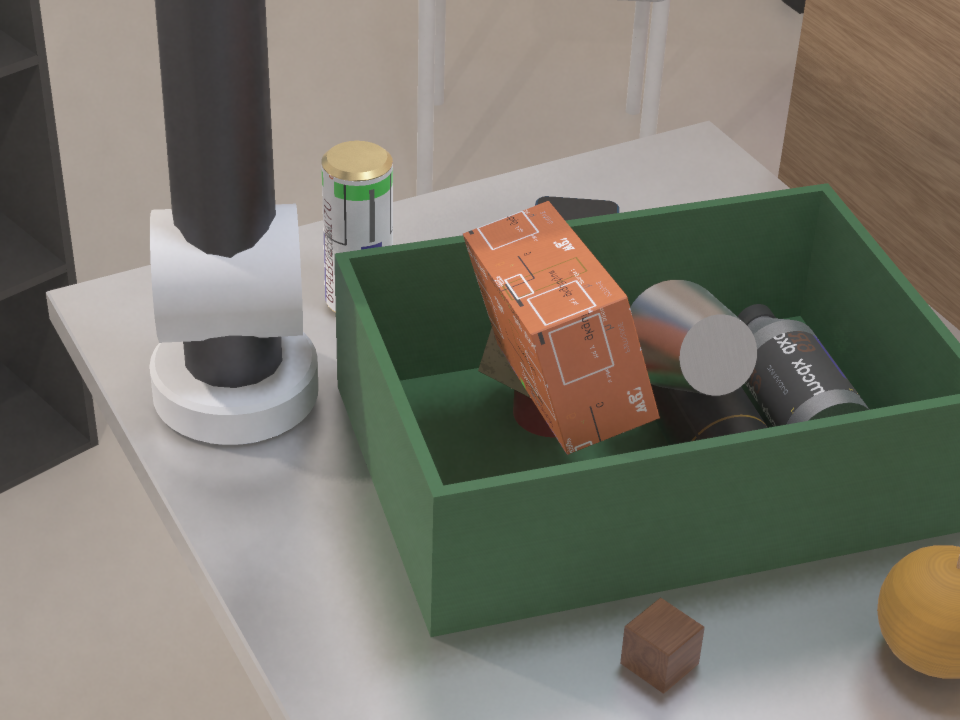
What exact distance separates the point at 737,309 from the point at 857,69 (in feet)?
1.100

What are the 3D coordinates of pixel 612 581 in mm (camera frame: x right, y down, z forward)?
(85, 142, 1143)

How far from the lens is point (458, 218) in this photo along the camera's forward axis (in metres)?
1.501

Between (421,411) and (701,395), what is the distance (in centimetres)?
20.9

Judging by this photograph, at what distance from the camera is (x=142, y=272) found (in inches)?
56.12

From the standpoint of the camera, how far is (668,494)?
110.9 cm

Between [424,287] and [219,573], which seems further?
[424,287]

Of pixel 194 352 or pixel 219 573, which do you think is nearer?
pixel 219 573

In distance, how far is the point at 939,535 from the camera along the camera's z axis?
1212 millimetres

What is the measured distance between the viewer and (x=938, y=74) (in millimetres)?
1494

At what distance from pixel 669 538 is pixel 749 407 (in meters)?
0.133

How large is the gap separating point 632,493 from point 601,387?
0.230 ft

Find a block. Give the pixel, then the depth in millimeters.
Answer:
(662, 645), 1078 millimeters

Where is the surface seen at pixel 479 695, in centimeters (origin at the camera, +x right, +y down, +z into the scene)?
(0.0, 20.5, 108.9)

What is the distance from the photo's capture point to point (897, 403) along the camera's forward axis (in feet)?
4.156

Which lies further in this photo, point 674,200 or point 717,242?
point 674,200

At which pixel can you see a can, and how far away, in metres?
(355, 203), 1.315 metres

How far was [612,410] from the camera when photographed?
1.094m

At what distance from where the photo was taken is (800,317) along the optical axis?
1400mm
